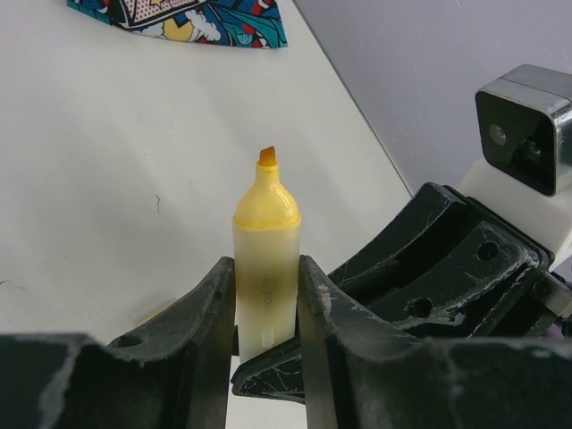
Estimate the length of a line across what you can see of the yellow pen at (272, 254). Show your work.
Physical span ≈ 2.3 cm
Opposite edges: (234, 254), (298, 254)
Span in pixels = 298 - 234 = 64 px
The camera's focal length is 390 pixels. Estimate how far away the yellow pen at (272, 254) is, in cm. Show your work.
Distance = focal length × physical span / span in pixels = 390 × 2.3 / 64 = 14.0 cm
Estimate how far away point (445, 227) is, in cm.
17.1
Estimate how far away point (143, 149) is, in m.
0.360
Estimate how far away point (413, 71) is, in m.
0.594
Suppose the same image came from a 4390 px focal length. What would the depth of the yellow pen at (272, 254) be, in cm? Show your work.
Distance = focal length × physical span / span in pixels = 4390 × 2.3 / 64 = 157.8 cm
